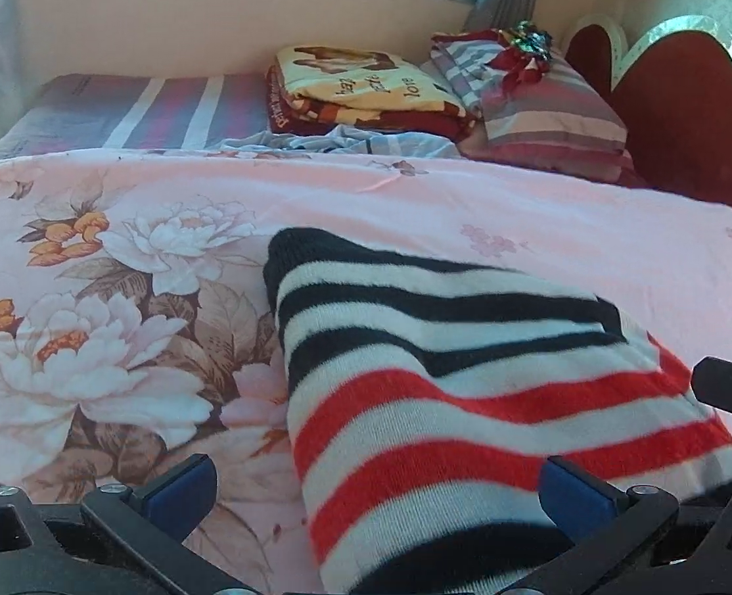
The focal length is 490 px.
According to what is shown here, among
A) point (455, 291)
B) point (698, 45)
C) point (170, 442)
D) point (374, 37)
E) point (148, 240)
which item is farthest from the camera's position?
point (374, 37)

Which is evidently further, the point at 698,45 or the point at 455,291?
the point at 698,45

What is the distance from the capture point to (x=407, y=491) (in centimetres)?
13.6

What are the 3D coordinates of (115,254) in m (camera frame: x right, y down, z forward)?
(-0.158, -0.030, 0.282)

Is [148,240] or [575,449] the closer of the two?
[575,449]

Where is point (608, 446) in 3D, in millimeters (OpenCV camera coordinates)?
(100, 60, 179)

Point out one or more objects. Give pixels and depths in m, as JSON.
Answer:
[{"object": "striped garment", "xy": [485, 386], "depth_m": 0.196}, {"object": "pink floral bedspread", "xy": [51, 294], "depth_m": 0.247}]

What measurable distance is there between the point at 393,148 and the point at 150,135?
23.88 inches

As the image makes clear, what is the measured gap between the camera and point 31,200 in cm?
31.2

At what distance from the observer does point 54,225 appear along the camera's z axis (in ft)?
0.968

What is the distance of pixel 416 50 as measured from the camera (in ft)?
5.406

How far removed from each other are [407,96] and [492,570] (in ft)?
3.964

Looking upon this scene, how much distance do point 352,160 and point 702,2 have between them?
59.37 inches

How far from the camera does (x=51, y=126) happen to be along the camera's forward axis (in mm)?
1082

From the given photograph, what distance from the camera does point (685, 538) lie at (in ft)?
0.241

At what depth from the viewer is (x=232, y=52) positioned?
152.4 cm

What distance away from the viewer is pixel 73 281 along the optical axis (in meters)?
0.258

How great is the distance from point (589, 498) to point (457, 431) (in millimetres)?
61
